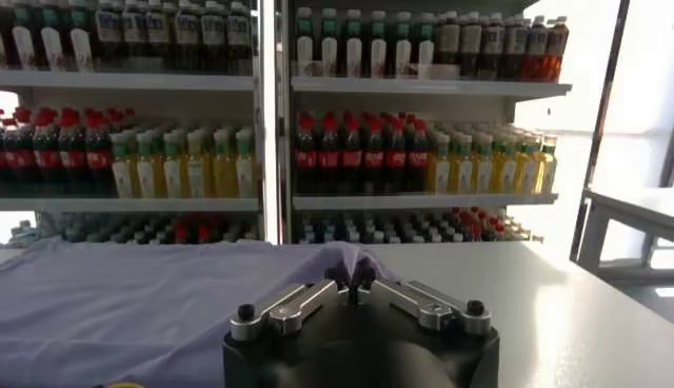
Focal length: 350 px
[INFO] the point at x=518, y=159 camera range (centimeters): 112.8
[INFO] nearest to cam (the point at x=577, y=346|the point at x=367, y=212): point at x=577, y=346
[INFO] measured depth of the point at x=421, y=150 (centimeters): 109.0
[INFO] distance camera to the point at x=132, y=120 (centimeters): 120.2
[INFO] the point at x=421, y=150 to the point at x=132, y=120 straight line (centimeters): 99.0
[INFO] distance between the point at x=246, y=64 and the point at x=361, y=233 (centimeters): 65.0
[INFO] distance between the point at x=518, y=159 and the point at x=577, y=346 (centimeters): 89.0
